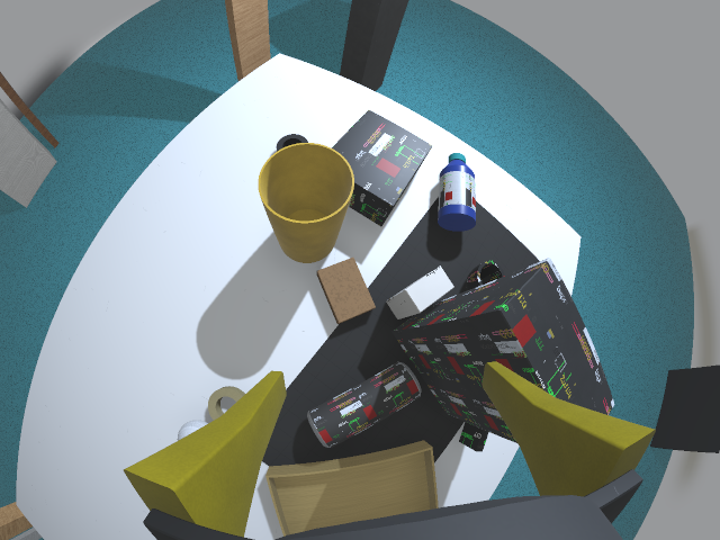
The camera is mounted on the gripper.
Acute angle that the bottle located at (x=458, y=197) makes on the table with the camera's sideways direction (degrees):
81
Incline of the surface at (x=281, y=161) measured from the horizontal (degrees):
89
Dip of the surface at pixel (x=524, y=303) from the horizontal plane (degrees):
0
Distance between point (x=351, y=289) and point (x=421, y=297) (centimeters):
9
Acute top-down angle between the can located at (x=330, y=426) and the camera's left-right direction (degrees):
29
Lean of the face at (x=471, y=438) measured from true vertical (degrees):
0
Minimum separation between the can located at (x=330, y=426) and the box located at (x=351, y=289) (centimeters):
7
